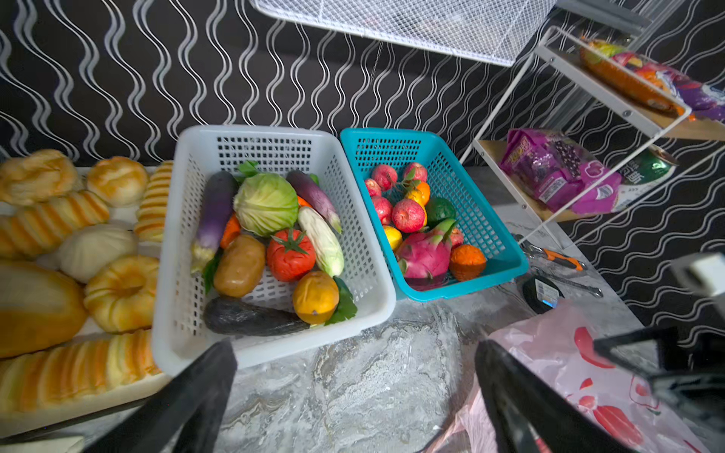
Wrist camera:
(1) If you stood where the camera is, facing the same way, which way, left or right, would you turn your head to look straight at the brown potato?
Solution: left
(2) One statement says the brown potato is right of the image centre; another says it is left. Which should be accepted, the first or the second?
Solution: the second
